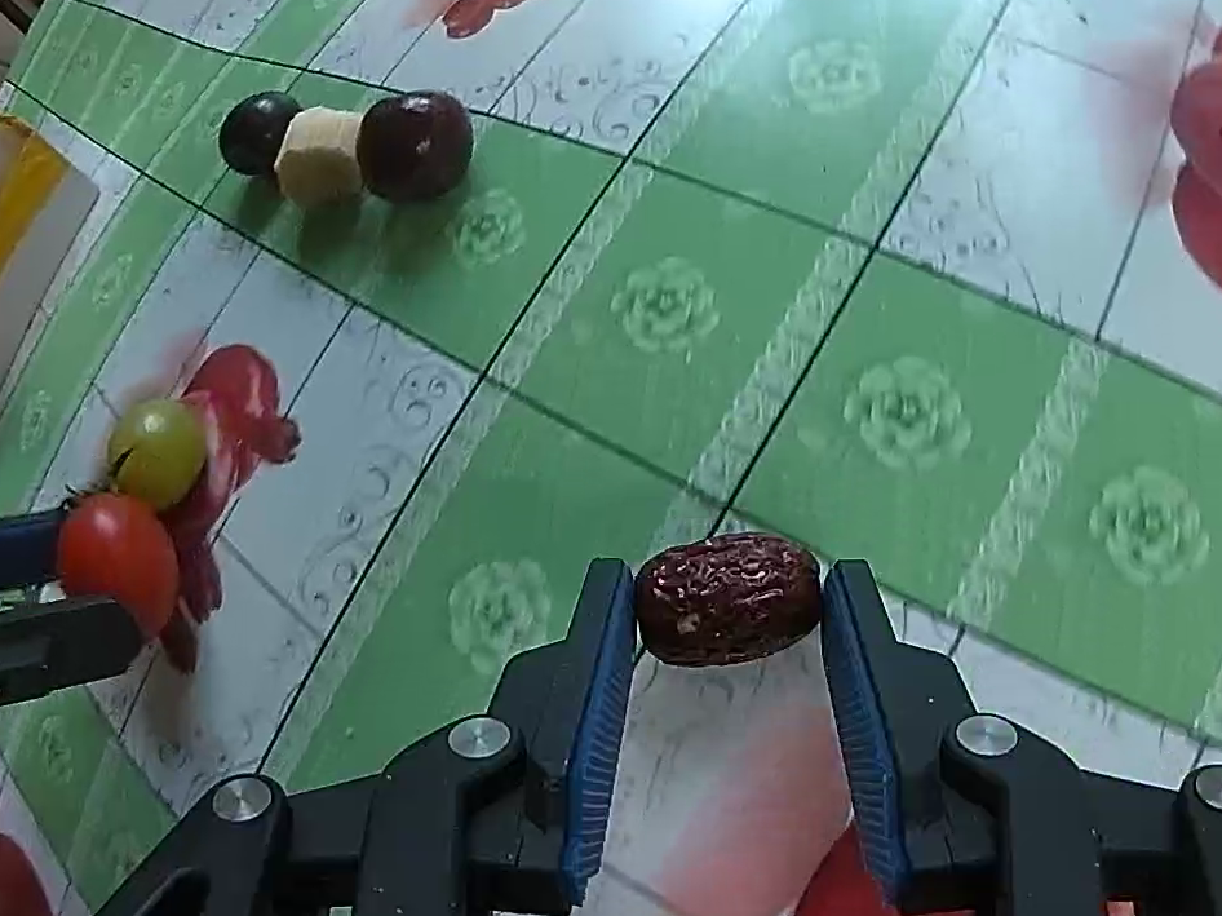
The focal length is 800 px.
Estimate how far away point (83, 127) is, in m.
0.27
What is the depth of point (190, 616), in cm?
16.2
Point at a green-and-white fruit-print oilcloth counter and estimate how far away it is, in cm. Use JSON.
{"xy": [915, 295], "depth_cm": 15.0}
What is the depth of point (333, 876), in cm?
6.4
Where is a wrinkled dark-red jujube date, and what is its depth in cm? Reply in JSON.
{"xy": [727, 601], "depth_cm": 11.5}
